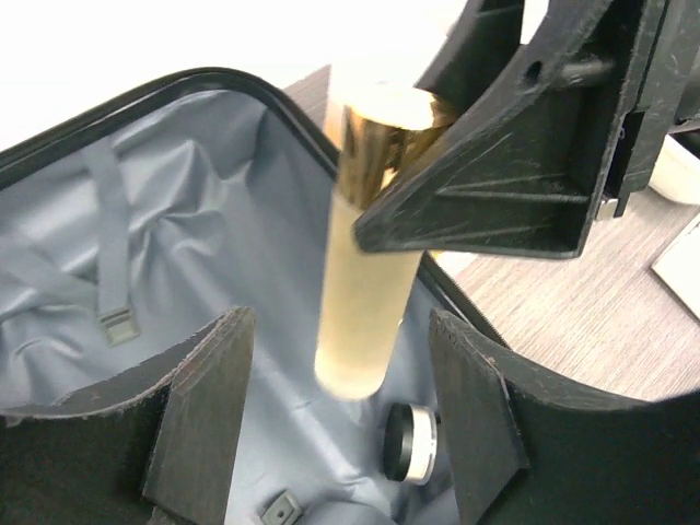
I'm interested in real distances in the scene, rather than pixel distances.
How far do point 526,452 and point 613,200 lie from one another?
4.42 inches

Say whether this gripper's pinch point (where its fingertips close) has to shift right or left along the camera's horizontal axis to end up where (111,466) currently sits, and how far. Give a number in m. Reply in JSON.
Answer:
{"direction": "left", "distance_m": 0.030}

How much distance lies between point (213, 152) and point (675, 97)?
357 millimetres

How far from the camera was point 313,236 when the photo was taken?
1.314ft

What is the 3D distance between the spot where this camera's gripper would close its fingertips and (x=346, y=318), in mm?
47

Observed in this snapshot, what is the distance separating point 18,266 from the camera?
0.321m

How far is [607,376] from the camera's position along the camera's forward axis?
43.6 centimetres

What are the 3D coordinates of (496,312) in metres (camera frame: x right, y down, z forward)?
(0.149, 0.049, 0.442)

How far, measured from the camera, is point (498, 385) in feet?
0.274

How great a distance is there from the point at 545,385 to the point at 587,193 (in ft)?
0.266

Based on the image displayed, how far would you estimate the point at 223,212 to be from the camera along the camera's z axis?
1.363 feet

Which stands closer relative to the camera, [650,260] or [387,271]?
[387,271]

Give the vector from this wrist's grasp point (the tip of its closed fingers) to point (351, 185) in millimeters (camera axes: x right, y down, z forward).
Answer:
(4, -48, 15)

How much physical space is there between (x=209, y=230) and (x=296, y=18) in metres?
0.249

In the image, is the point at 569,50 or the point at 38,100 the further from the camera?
the point at 38,100

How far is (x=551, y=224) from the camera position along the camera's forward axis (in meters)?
0.149

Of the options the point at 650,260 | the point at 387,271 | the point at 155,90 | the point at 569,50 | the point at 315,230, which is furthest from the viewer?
the point at 650,260

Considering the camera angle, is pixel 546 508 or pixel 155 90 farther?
pixel 155 90

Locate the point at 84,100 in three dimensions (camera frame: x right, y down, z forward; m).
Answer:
(-0.226, -0.140, 0.361)

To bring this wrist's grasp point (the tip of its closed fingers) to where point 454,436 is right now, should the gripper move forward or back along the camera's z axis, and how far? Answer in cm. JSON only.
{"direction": "back", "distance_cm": 3.3}

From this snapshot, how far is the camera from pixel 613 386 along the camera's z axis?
43.3cm

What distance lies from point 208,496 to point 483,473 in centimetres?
6.4

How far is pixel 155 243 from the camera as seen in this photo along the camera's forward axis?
1.251 ft

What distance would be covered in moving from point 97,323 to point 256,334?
0.134m

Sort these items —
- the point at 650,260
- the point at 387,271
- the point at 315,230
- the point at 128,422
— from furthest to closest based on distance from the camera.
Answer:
the point at 650,260, the point at 315,230, the point at 387,271, the point at 128,422

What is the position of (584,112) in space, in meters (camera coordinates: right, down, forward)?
(0.071, -0.046, 0.129)

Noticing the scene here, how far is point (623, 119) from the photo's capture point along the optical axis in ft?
0.408
